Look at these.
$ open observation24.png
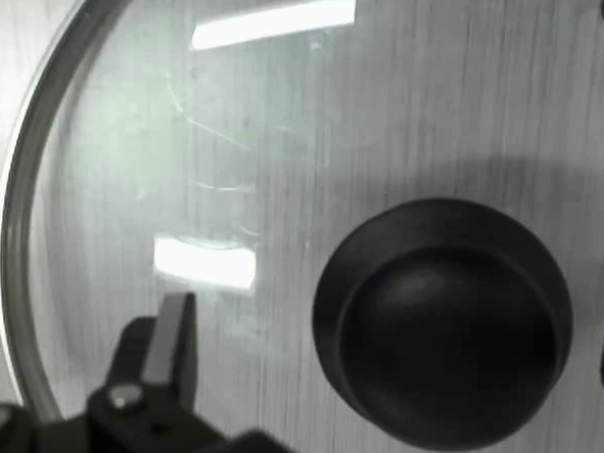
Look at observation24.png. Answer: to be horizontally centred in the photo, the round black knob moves left.
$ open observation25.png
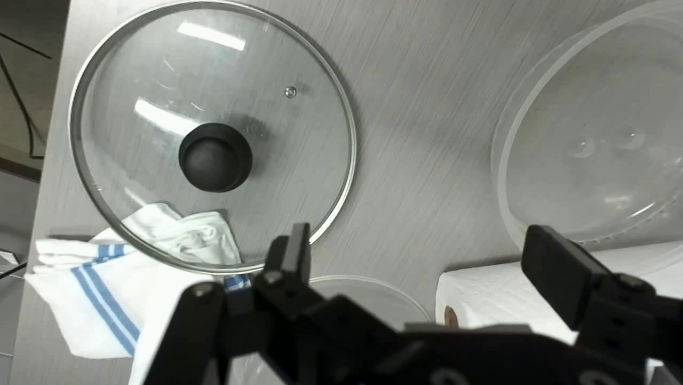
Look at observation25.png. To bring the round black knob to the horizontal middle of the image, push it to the right.
